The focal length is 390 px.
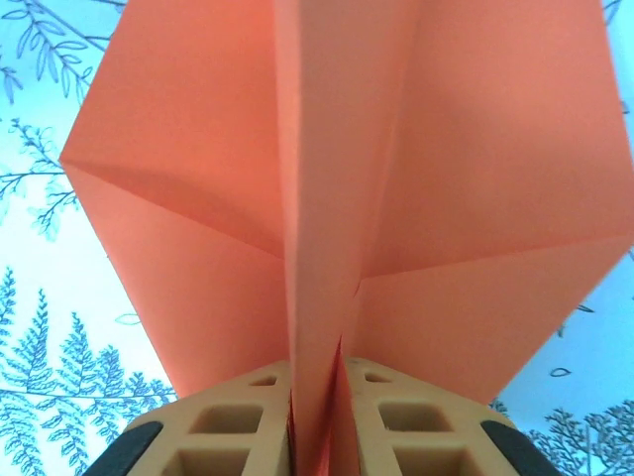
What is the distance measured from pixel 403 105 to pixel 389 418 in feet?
0.204

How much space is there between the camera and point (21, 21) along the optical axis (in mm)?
105

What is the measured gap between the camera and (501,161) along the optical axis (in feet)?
0.265

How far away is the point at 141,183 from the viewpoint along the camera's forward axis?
0.083m

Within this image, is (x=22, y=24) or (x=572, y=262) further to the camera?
(x=22, y=24)

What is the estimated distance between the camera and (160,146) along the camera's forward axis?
0.277 feet

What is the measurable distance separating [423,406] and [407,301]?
0.070 ft

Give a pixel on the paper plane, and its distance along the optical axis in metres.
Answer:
[198, 149], 0.084 metres

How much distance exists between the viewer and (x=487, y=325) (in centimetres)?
8.3

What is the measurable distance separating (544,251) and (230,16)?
8.4cm

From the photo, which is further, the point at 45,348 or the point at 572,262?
the point at 45,348

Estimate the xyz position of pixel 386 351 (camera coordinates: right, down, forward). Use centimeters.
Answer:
(1.5, 2.5, 8.6)

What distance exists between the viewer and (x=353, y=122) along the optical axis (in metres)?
0.070

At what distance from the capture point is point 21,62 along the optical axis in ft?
0.351

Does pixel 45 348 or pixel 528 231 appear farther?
pixel 45 348

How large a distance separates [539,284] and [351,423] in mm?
49

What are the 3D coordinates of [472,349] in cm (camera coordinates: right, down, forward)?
(3.3, 2.4, 8.4)

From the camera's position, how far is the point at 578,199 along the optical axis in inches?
3.15
